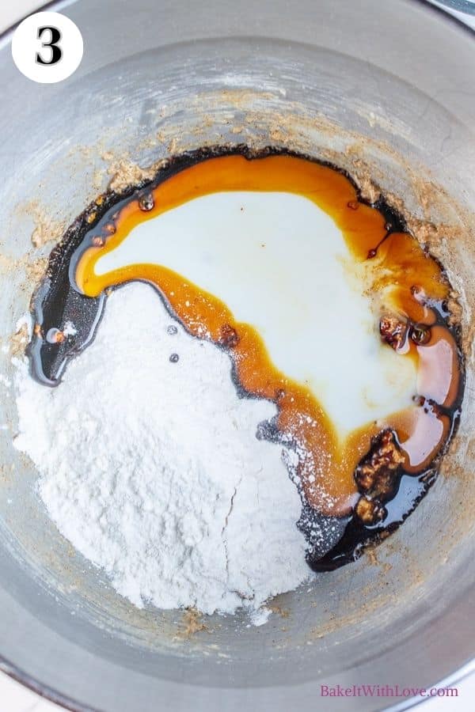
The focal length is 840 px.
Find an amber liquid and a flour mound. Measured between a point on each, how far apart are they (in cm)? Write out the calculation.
Amber liquid: pixel (245, 345), depth ≈ 32.7 cm
Flour mound: pixel (162, 466), depth ≈ 30.5 cm
Difference across the image ≈ 5.4 cm
Depth difference = 32.7 - 30.5 = 2.2 cm
Distance = sqrt(difference across the image^2 + depth difference^2) = sqrt(5.4^2 + 2.2^2) = 5.8 cm
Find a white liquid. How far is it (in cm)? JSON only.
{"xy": [283, 293], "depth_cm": 33.0}
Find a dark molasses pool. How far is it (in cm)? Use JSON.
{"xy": [305, 418], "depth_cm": 32.5}
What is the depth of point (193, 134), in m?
0.32
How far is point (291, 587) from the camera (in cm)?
31.7
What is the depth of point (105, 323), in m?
0.32
